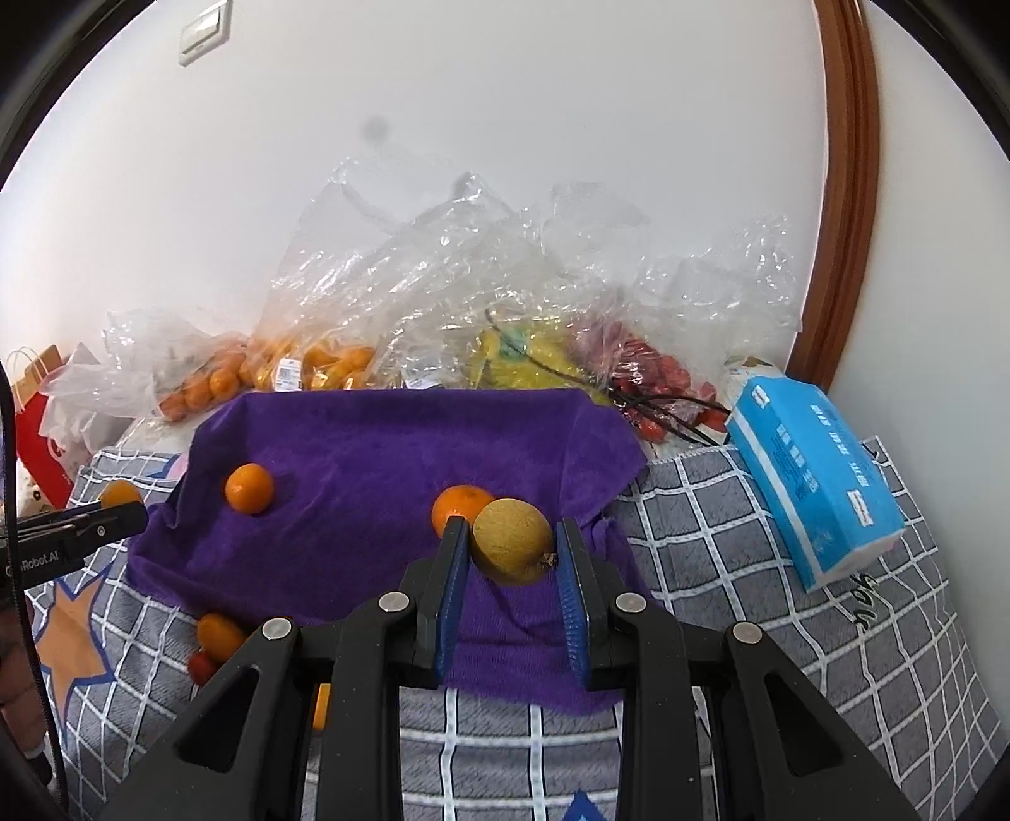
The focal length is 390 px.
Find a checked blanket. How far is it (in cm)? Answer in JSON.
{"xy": [758, 569], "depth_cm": 19.6}
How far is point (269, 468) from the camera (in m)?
0.29
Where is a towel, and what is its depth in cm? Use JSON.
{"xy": [379, 454], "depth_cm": 30.3}
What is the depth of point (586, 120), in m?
0.30
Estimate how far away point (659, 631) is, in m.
0.07
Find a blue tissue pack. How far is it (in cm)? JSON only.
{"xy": [815, 480], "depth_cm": 18.7}
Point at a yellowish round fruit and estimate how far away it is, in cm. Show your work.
Position in the image: (512, 540)
Edge pixels: (510, 498), (514, 586)
Size in the image = sqrt((514 - 510)^2 + (586 - 498)^2) = 88 px
Actual size ≈ 2.7 cm
Distance from the camera = focal length * actual size / size in the image = 390 * 2.7 / 88 = 12.0 cm
